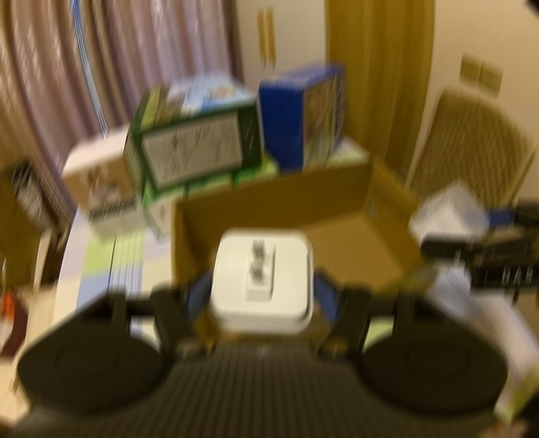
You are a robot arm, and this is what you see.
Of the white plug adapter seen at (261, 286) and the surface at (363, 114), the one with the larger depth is the surface at (363, 114).
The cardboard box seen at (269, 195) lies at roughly 41.3 cm from the camera.
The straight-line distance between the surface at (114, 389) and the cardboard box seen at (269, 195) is 38.2 cm.
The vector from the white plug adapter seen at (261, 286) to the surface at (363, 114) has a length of 70.9 cm.
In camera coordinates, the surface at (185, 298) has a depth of 10.4 cm.
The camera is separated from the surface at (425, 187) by 85.3 cm.
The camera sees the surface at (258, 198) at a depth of 40.8 cm.
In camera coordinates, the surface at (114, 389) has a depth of 4.0 cm.
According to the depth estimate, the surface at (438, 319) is 6.8 cm from the camera.
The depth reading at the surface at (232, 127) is 40.0 cm.
